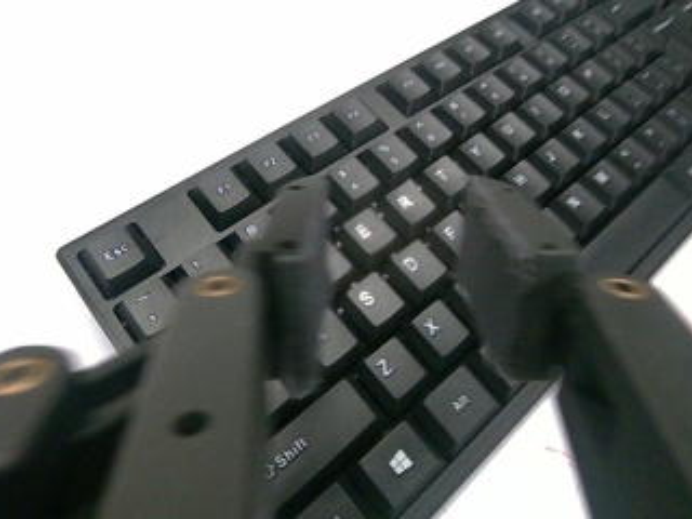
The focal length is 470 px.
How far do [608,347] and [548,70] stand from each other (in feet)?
0.56

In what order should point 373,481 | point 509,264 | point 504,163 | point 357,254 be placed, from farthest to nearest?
point 504,163
point 357,254
point 373,481
point 509,264

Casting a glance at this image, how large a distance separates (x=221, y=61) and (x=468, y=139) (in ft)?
0.38

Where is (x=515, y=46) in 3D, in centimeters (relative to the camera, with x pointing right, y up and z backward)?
(7.6, 9.5, -20.5)

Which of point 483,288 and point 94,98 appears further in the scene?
point 94,98

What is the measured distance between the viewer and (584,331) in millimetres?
74

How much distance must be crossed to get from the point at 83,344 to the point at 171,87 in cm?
11.3

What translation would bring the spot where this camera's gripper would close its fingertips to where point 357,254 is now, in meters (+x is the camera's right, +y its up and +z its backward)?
(-0.005, -0.003, -0.043)

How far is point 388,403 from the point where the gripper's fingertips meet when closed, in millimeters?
51

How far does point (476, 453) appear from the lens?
0.427 feet

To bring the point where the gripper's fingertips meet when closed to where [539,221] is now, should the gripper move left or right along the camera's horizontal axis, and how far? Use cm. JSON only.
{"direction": "right", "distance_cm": 3.0}

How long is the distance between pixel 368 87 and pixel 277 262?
0.13m

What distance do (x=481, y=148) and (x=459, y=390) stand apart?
9.0cm

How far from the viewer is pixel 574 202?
16.7 centimetres

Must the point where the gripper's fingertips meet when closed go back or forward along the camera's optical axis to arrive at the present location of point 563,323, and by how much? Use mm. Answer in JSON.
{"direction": "back", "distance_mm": 24}

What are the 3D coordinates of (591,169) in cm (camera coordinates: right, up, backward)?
(9.4, 3.4, -17.5)

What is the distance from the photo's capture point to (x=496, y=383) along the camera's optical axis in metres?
0.14

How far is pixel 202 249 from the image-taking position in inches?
5.82

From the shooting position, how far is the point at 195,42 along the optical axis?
8.54 inches

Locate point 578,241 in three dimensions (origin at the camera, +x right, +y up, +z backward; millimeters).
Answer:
(83, 7, -163)

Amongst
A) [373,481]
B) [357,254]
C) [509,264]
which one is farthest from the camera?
[357,254]

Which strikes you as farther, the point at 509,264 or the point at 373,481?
the point at 373,481

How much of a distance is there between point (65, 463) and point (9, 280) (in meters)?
0.12

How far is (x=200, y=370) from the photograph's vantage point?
6.2 cm

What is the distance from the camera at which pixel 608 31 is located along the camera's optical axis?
0.699ft

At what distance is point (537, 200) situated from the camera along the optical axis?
0.548 ft

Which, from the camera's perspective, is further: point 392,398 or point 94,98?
point 94,98
